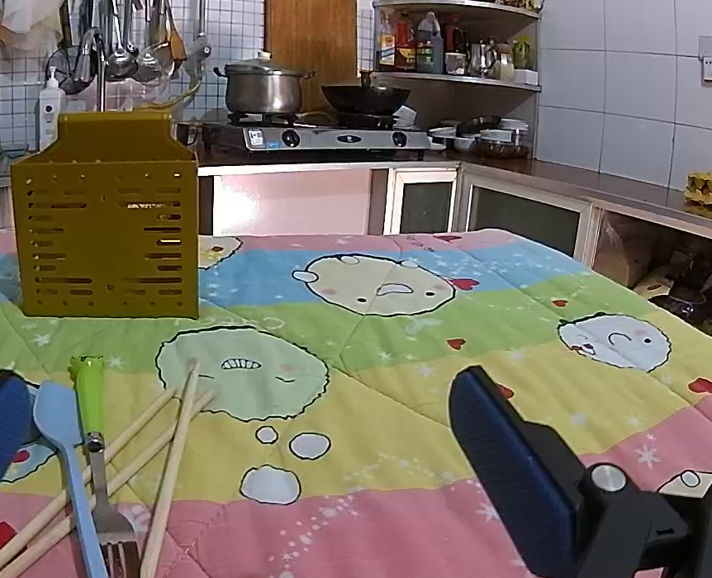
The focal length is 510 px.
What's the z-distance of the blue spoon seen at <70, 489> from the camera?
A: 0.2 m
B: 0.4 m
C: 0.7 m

A: 0.2 m

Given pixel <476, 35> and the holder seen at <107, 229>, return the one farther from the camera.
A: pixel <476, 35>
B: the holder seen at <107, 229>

A: pixel <476, 35>

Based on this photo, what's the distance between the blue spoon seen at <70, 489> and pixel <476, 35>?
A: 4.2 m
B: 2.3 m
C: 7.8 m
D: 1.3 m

B: 2.3 m

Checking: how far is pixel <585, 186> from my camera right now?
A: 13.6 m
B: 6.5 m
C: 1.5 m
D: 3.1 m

C: 1.5 m

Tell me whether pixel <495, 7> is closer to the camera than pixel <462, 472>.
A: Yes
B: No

B: No

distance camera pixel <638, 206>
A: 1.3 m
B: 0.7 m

A: 1.3 m

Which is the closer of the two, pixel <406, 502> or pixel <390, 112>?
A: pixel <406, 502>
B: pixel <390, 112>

A: pixel <406, 502>

